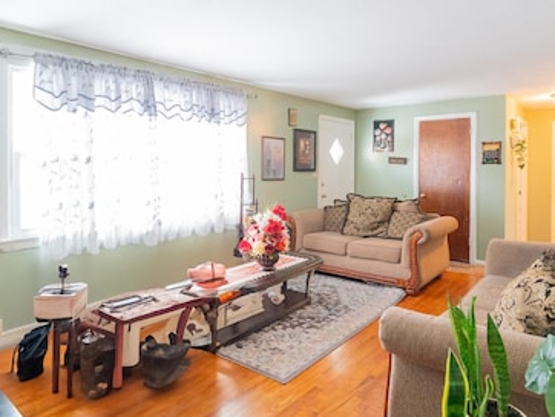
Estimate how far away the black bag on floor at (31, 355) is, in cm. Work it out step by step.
Endpoints: (36, 325), (25, 381)
Physical span ≈ 33.9 cm
Apparent span = sqrt((36 - 25)^2 + (381 - 325)^2) = 57 px
Focal length ≈ 400 px
Distance from the camera = focal length * physical span / apparent span = 400 * 33.9 / 57 = 237.9 cm
